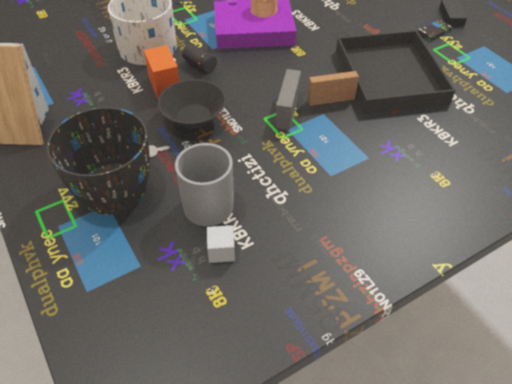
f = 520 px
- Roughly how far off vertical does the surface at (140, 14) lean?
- About 0 degrees.
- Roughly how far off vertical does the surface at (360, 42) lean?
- About 0 degrees.
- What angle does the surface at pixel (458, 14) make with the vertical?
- About 87 degrees.
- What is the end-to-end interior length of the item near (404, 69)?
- About 177 millimetres.
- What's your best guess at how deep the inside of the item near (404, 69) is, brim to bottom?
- About 27 millimetres.
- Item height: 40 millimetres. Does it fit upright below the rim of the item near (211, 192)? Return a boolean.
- True
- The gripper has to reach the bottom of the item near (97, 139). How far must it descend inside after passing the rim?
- About 99 millimetres.
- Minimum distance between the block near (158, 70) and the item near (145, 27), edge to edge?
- About 38 millimetres.
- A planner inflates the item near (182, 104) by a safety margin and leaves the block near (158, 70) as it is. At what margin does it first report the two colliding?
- About 14 millimetres.
